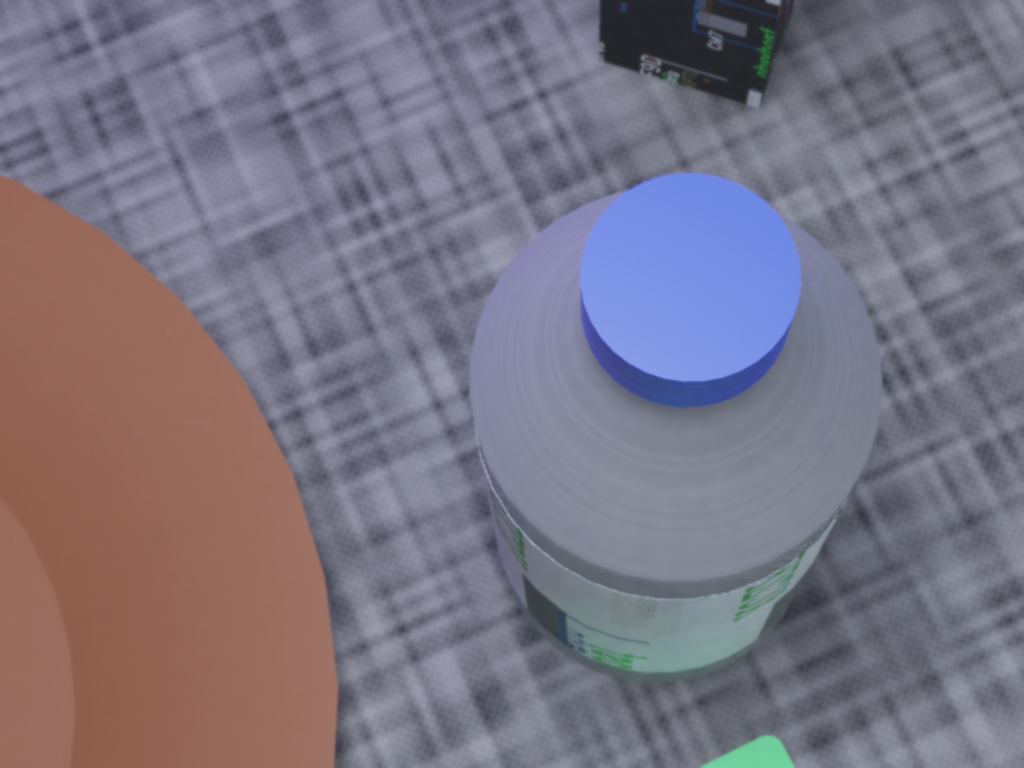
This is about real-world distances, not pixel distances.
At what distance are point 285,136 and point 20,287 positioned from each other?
68 millimetres

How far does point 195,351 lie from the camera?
1.422ft

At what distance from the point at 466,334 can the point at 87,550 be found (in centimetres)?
9.3

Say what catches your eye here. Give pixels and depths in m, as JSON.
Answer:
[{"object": "bottle", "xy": [669, 422], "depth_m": 0.296}]

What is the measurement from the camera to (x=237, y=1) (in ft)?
1.549

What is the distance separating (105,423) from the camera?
433 mm

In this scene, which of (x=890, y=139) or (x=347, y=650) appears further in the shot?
(x=890, y=139)

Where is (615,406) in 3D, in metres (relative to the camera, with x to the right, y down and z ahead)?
(0.015, 0.003, 0.298)

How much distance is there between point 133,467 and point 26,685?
0.050m

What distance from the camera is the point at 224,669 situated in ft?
1.368

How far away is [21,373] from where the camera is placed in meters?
0.438

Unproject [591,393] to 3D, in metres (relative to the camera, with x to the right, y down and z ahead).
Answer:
(0.012, 0.001, 0.300)

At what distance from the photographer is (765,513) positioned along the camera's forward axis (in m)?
0.311

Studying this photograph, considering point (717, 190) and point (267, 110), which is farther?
point (267, 110)

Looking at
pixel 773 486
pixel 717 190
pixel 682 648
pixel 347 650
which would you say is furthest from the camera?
pixel 347 650

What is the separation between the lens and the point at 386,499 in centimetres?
43.8

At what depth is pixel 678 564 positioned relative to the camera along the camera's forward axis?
1.035 feet

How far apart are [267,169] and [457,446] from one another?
7.7 centimetres
